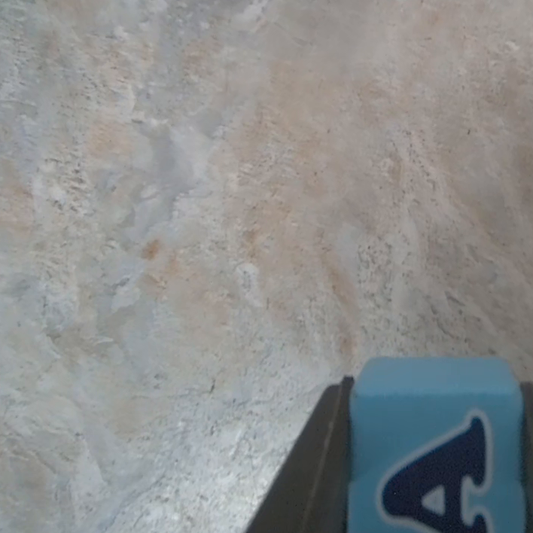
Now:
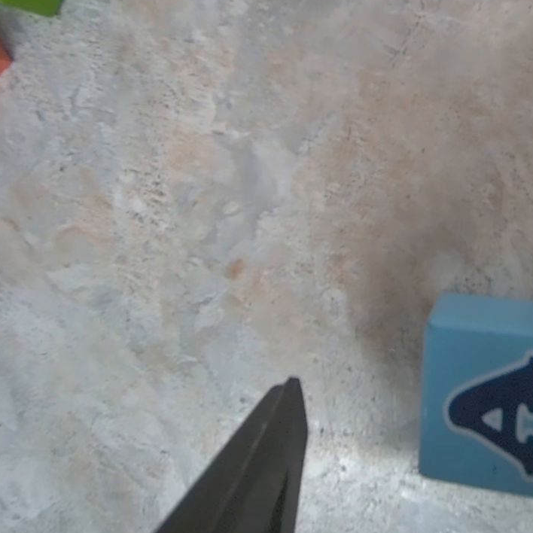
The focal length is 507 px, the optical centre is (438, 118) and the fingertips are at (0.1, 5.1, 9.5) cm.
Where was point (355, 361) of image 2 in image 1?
[266, 331]
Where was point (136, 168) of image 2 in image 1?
[57, 157]
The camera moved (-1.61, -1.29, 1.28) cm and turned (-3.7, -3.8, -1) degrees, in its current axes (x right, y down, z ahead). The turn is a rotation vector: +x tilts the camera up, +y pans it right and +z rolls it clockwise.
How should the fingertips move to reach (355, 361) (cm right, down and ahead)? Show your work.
In image 1: (266, 331)
Lens distortion: small
Corrected for the turn = (266, 331) rotated by (3.7, 3.8, 1) degrees = (303, 287)
Disparity in y = 287 − 361 = -74 px
Pixels from centre = 287 − 118 = 169 px
Depth = (focal length × move down − pixels from centre × move ahead) ÷ disparity = (507 × (-1.29) − 169 × 1.28) ÷ (-74) = (-654.03 − 216.32) ÷ (-74) = -870.35 ÷ (-74) = 11.8 cm
Right of the camera ≈ -1.9 cm
Down from the camera ≈ 5.3 cm
From the fingertips = (right, down, depth) − fingertips = (-1.9, 5.3, 11.8) − (0.1, 5.1, 9.5) = (-2.0, 0.2, 2.3) cm
Would the fingertips close on that exact spot? no
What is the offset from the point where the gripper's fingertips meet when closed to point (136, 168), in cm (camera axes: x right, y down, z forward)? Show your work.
In image 1: (57, 157)
Lens distortion: small
Corrected for the turn = (57, 157) rotated by (3.7, 3.8, 1) degrees = (108, 117)
Disparity in y = 117 − 168 = -51 px
Pixels from centre = 117 − 118 = -1 px
Depth = (focal length × move down − pixels from centre × move ahead) ÷ disparity = (507 × (-1.29) − (-1) × 1.28) ÷ (-51) = (-654.03 − (-1.28)) ÷ (-51) = -652.75 ÷ (-51) = 12.8 cm
Right of the camera ≈ -7.6 cm
Down from the camera ≈ 1.1 cm
From the fingertips = (right, down, depth) − fingertips = (-7.6, 1.1, 12.8) − (0.1, 5.1, 9.5) = (-7.7, -4.0, 3.3) cm
Would the fingertips close on that exact spot? no
